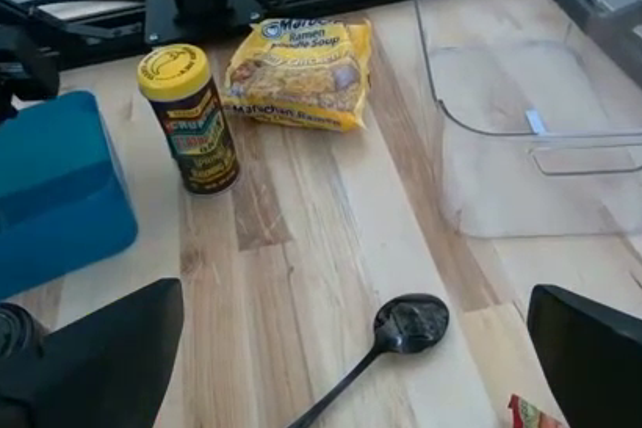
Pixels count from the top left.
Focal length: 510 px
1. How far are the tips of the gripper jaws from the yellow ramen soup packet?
343 millimetres
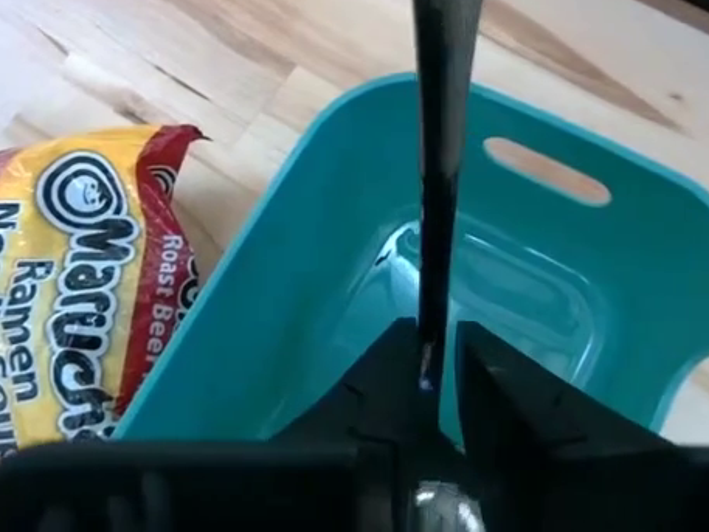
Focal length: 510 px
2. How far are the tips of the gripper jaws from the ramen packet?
99 millimetres
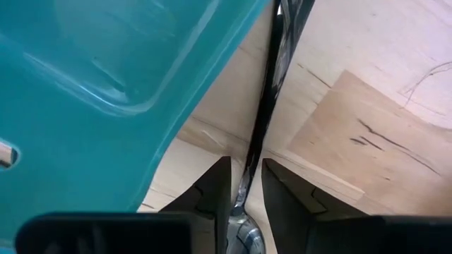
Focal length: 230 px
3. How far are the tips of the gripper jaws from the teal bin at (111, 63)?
75 millimetres
